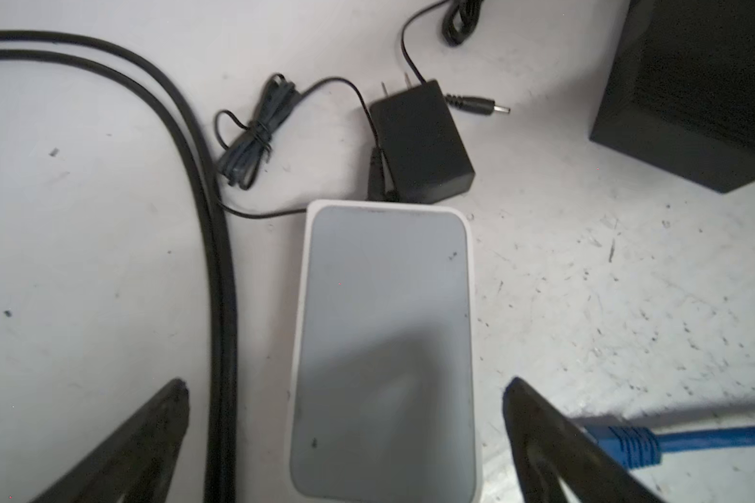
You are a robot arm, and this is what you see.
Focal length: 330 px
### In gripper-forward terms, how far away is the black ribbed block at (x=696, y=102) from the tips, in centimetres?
About 9.0 cm.

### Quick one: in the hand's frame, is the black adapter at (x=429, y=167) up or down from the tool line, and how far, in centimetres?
The gripper should go 3.8 cm up.

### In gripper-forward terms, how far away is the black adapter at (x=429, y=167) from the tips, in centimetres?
About 7.4 cm.

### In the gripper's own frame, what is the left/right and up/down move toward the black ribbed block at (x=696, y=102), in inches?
Shift 6.5 in right and 2.4 in up.

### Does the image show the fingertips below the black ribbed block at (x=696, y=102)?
Yes.

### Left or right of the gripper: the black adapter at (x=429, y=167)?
The black adapter at (x=429, y=167)? right.

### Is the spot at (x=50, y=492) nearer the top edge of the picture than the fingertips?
No.

